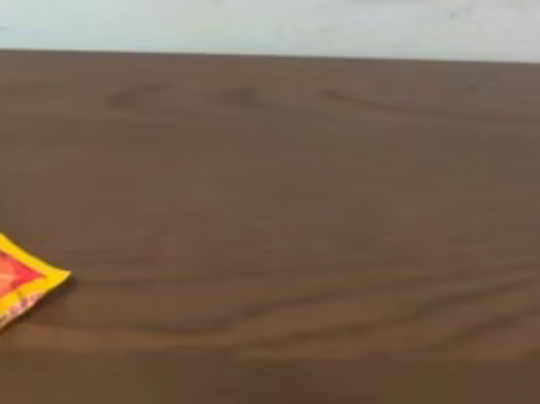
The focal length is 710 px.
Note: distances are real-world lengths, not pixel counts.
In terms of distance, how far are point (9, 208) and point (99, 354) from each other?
0.416ft

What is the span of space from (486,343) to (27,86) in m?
0.363

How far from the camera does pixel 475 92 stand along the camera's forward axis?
1.990ft

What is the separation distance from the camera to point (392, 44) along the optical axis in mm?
648

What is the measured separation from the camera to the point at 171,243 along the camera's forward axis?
390mm

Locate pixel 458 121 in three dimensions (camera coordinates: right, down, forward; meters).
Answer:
(0.134, -0.059, 0.558)

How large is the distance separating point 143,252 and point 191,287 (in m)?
0.037

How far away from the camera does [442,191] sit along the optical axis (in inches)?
18.70

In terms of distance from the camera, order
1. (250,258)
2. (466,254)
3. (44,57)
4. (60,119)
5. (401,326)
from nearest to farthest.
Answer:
(401,326), (250,258), (466,254), (60,119), (44,57)

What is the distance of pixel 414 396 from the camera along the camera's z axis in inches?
12.89

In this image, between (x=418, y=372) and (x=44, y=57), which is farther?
(x=44, y=57)

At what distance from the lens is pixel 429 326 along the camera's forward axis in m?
0.367

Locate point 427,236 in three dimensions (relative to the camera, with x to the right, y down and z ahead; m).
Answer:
(0.087, 0.020, 0.431)

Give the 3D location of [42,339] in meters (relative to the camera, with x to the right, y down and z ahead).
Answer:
(-0.106, 0.064, 0.317)

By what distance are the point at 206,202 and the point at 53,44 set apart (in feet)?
0.859

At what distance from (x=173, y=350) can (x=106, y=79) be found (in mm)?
291

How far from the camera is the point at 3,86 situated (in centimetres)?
51.8

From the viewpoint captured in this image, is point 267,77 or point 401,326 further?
point 267,77

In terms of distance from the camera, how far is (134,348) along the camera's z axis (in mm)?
323

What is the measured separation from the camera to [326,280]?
38.4 centimetres

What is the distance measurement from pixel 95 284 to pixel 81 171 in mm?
107

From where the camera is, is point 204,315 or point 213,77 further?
point 213,77

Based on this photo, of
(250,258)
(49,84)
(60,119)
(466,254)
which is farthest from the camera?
(49,84)
